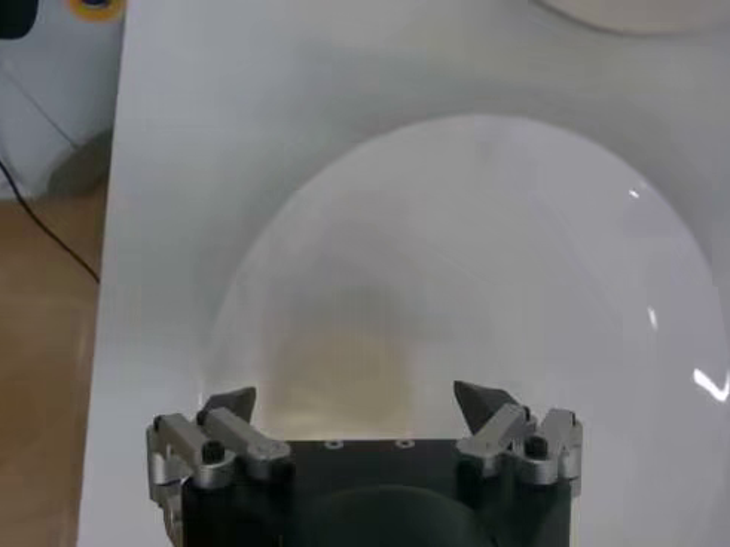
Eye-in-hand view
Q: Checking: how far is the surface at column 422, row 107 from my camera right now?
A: About 11.1 inches.
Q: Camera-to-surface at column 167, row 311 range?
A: About 9.7 inches.
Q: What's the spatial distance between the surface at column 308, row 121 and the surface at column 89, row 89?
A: About 24.5 inches.
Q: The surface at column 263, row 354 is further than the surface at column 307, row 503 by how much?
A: About 4.6 inches.
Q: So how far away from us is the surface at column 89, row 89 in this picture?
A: About 28.1 inches.
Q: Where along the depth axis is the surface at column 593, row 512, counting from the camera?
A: About 12.2 inches.
